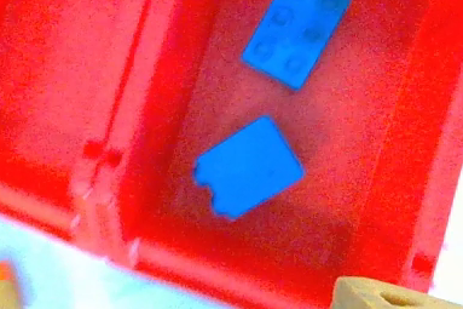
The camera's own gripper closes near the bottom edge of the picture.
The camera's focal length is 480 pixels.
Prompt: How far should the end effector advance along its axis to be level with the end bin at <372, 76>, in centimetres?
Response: Roughly 15.1 centimetres.

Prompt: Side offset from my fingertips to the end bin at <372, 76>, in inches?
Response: Maybe 3.9 inches right.

